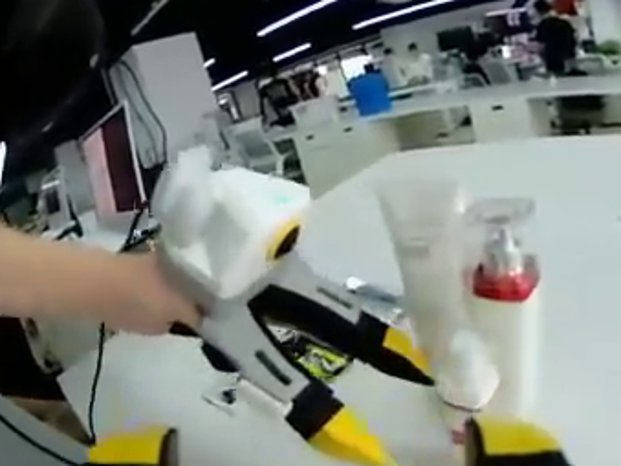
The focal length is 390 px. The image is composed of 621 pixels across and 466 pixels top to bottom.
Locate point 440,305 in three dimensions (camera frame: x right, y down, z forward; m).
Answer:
(0.084, 0.046, 0.235)

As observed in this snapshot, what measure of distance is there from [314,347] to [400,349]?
19.5 centimetres

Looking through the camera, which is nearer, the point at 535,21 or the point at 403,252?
the point at 403,252

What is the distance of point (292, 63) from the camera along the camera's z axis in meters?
5.298

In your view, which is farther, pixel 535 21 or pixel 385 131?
pixel 535 21

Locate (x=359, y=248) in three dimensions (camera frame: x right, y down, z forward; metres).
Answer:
(0.080, 0.025, 0.619)

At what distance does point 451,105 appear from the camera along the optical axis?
2.369m

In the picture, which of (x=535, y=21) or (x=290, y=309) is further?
(x=535, y=21)

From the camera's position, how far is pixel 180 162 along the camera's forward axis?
0.578ft

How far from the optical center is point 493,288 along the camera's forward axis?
0.647 feet

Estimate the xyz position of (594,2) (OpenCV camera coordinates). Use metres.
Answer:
(3.752, -3.193, 3.388)

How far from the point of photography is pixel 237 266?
183mm

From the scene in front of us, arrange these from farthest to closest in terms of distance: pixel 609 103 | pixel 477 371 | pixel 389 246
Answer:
pixel 609 103 → pixel 389 246 → pixel 477 371

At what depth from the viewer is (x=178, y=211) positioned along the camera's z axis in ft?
0.580

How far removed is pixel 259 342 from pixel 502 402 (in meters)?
0.170

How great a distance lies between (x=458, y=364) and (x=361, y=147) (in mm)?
2785

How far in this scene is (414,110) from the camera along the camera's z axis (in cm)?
257.0

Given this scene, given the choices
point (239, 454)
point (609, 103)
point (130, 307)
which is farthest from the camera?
point (609, 103)

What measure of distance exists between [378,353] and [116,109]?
0.697m

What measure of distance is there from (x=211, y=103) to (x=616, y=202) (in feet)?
15.793

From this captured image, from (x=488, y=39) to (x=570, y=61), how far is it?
144.5cm

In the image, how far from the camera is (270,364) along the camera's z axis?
7.82 inches

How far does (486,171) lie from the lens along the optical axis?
0.800 meters
